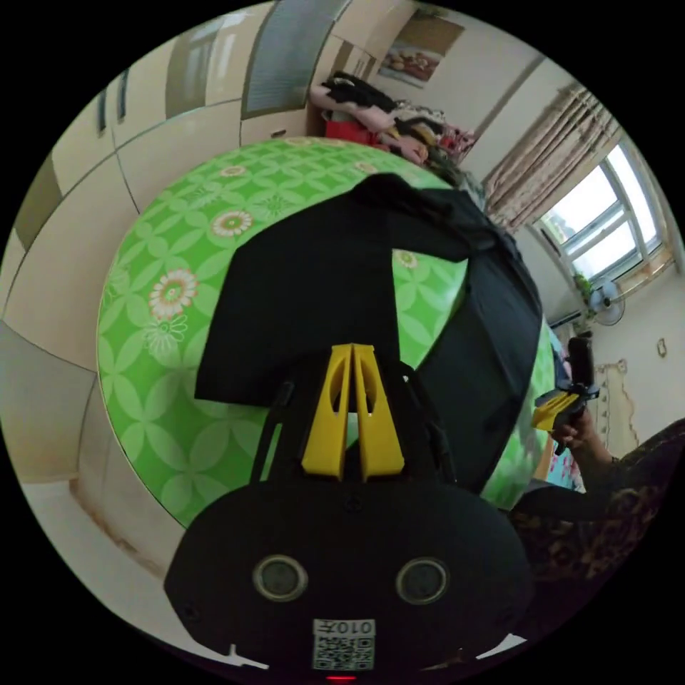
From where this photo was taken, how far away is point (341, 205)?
The z-distance from the camera to point (341, 205) is 42.0 cm.
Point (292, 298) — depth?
Point (292, 298) sits 31.7 cm from the camera.
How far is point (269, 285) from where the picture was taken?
The z-distance from the camera to point (269, 285) is 30.6 cm.
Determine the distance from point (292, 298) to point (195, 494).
Measured point to point, point (292, 298) and point (195, 494) are 33.1 cm apart.
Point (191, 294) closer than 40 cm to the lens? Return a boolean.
true
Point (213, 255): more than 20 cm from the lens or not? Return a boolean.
true
